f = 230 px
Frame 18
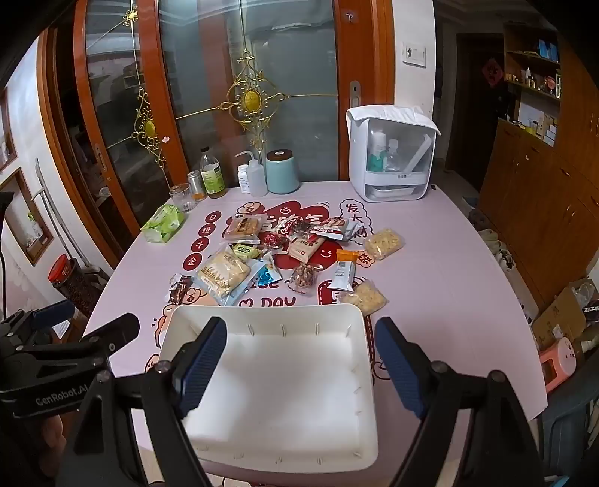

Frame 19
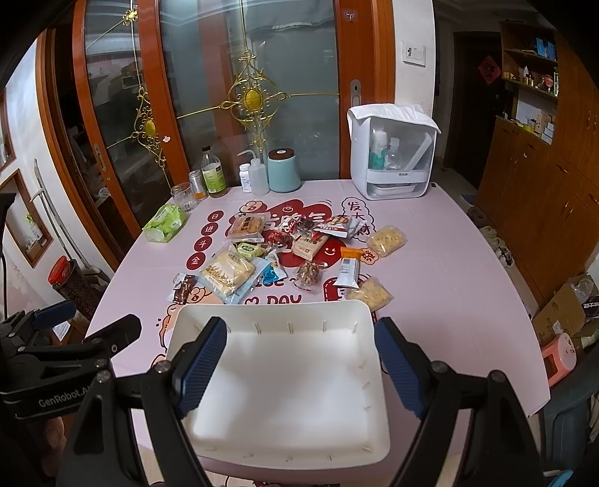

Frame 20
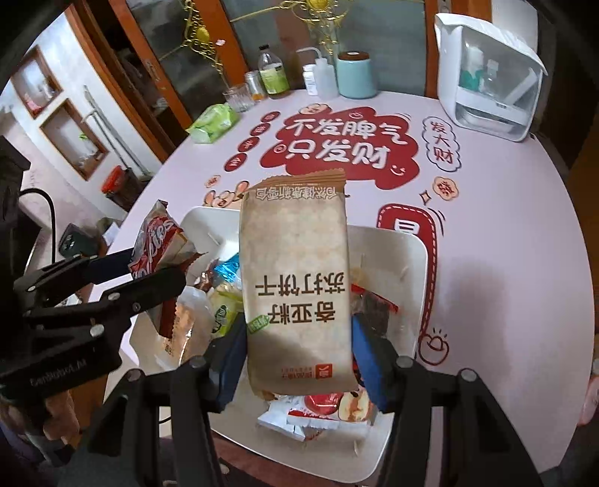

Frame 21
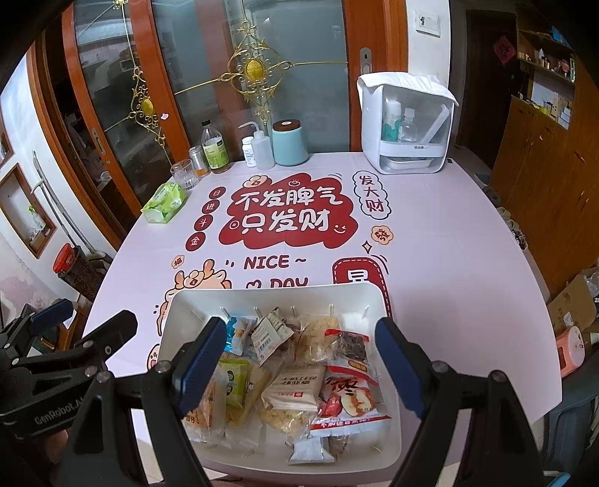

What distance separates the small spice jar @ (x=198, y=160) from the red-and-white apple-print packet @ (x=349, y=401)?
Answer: 80.6 cm.
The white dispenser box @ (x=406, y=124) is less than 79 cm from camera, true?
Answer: Yes.
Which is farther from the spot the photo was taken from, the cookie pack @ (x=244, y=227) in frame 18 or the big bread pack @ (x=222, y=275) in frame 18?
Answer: The cookie pack.
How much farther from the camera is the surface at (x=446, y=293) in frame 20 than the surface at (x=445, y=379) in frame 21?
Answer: 19.2 cm.
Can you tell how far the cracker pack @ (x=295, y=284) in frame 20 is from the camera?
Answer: 11.4 cm.
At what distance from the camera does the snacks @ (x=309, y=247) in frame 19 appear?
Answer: 54.7 cm.
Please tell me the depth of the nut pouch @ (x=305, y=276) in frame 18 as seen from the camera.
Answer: 46.9 cm.
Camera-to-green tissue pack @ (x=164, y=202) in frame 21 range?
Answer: 59.8 cm.
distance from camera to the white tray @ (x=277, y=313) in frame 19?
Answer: 36.5 cm.
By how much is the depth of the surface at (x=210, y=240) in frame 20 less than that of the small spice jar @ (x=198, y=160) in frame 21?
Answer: 34.2 cm.
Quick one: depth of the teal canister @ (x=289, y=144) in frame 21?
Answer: 63.9 cm.
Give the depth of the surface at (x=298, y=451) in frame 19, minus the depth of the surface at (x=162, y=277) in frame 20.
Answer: 14.1 cm.
